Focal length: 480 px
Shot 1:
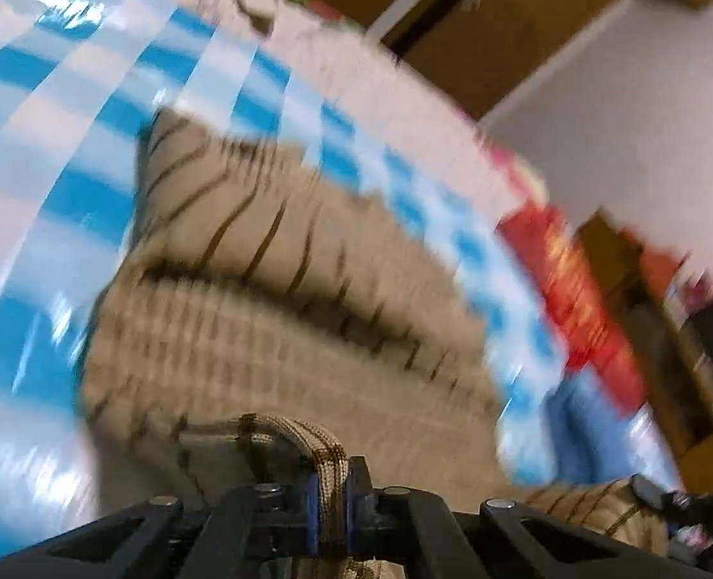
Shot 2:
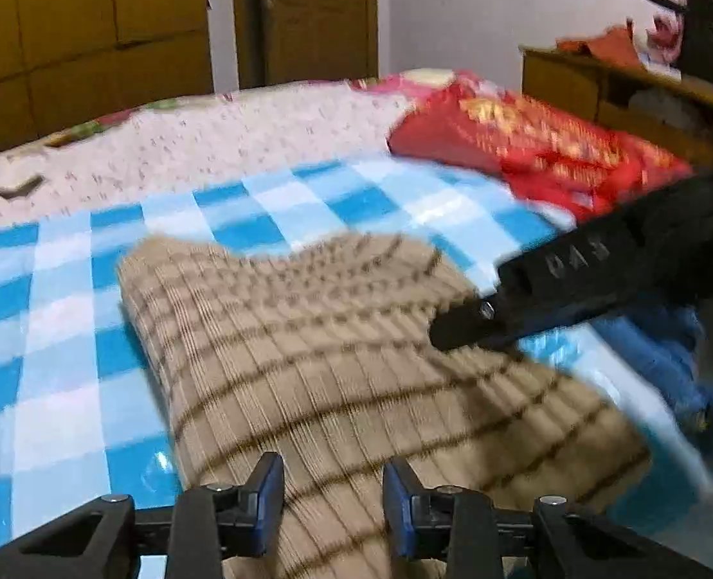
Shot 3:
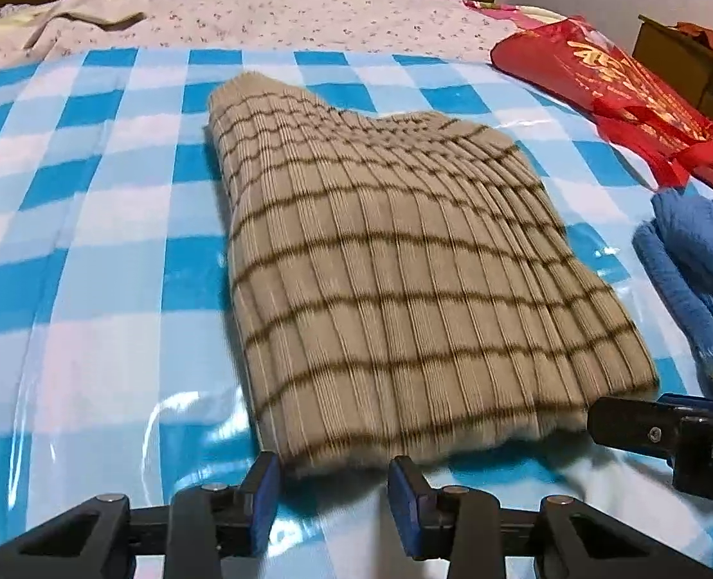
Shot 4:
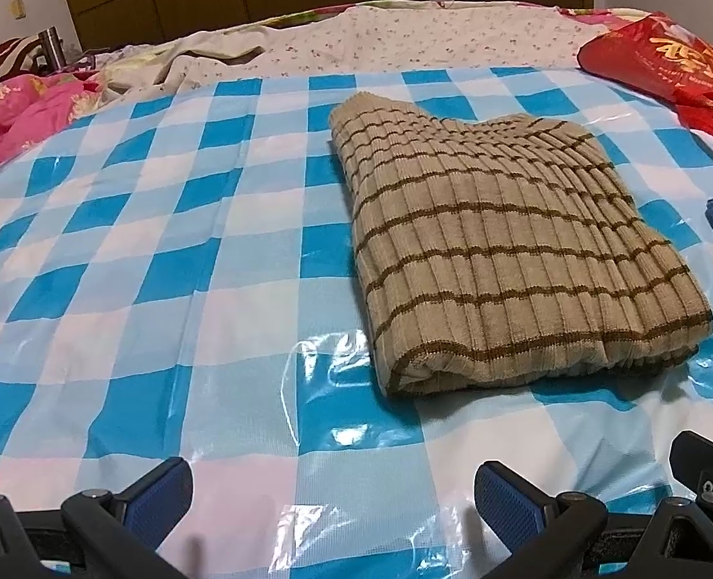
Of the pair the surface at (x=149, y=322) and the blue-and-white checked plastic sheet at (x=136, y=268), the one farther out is the blue-and-white checked plastic sheet at (x=136, y=268).
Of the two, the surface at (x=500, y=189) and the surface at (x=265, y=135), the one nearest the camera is the surface at (x=500, y=189).
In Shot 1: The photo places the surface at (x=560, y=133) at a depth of 2.797 meters.
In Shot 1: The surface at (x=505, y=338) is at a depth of 0.554 meters.
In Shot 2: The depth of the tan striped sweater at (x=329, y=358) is 0.195 meters.
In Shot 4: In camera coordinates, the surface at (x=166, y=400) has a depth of 0.220 meters.
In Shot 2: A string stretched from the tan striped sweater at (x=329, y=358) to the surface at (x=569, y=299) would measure 0.100 meters.
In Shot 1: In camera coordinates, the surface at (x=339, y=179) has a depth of 0.500 meters.
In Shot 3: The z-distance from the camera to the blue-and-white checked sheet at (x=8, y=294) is 0.201 meters.
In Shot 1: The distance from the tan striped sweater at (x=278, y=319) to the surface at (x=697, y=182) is 2.473 meters.
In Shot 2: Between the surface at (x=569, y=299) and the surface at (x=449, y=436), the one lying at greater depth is the surface at (x=449, y=436).
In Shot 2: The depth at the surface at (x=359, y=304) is 0.244 meters.
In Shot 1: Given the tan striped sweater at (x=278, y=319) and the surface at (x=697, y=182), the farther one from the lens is the surface at (x=697, y=182).
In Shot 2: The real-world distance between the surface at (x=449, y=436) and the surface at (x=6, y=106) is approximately 2.290 meters.
